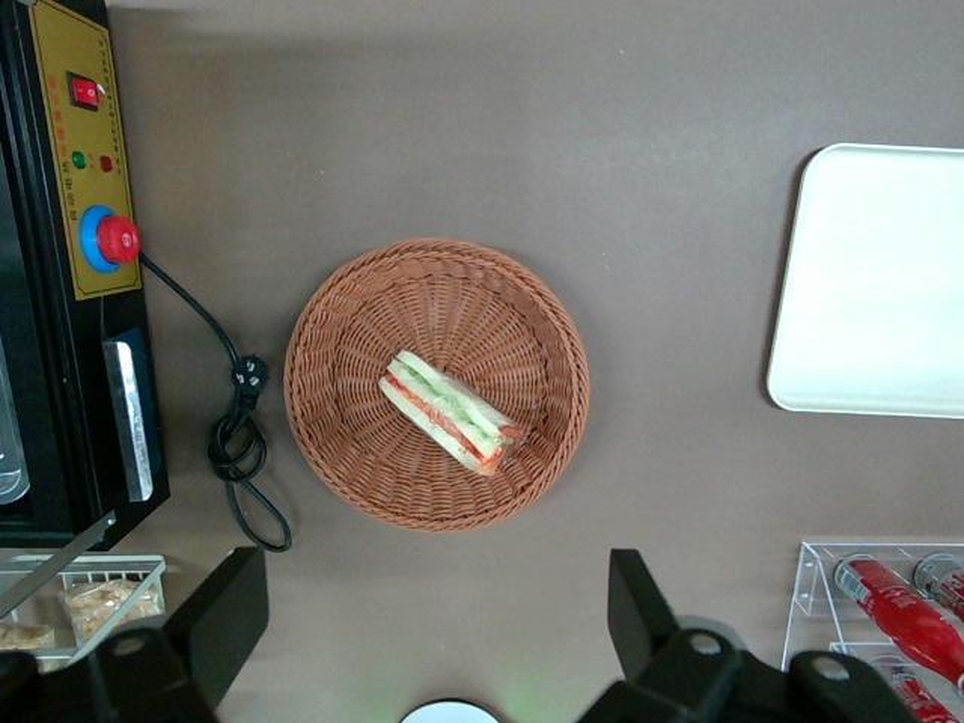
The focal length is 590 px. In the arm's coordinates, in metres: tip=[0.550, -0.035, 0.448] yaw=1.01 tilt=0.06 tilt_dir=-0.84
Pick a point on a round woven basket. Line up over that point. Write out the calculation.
Round woven basket: pixel (348, 317)
Where the gripper would land: (478, 326)
Offset right in the picture: about -0.128 m
Offset up in the picture: about 0.012 m
Picture right, in the arm's axes = (cos(yaw), sin(yaw)) = (cos(1.01), sin(1.01)) = (0.532, 0.847)
Picture up, in the arm's axes = (-sin(yaw), cos(yaw)) = (-0.847, 0.532)
Move = offset right * picture right + offset up * picture up = -0.128 * (0.532, 0.847) + 0.012 * (-0.847, 0.532) = (-0.078, -0.102) m
New position = tip + move = (0.550, -0.035) + (-0.078, -0.102) = (0.472, -0.137) m
Distance to move = sqrt((-0.078)^2 + (-0.102)^2) = 0.128 m
Lined up before the move (within 0.02 m)? 0.128 >= 0.02, so no
